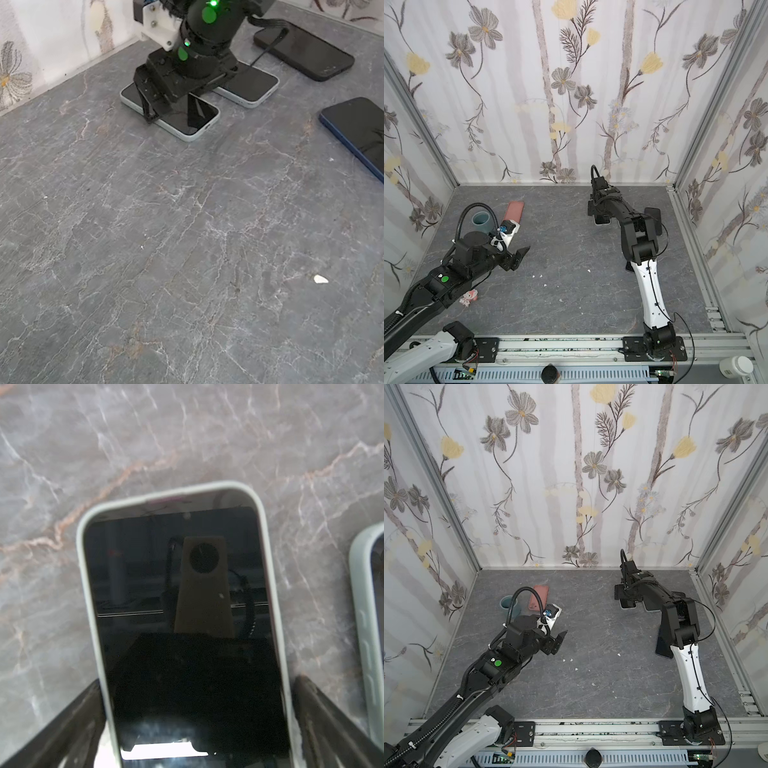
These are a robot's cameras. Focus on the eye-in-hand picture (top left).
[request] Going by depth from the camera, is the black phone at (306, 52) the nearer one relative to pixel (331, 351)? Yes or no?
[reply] no
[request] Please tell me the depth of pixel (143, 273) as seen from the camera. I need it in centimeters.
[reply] 35.8 cm
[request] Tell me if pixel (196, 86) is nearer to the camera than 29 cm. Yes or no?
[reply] no
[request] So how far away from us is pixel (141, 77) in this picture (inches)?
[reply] 17.0 in
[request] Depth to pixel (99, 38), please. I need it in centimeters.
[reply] 62.8 cm
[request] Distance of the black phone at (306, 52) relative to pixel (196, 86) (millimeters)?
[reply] 259 mm
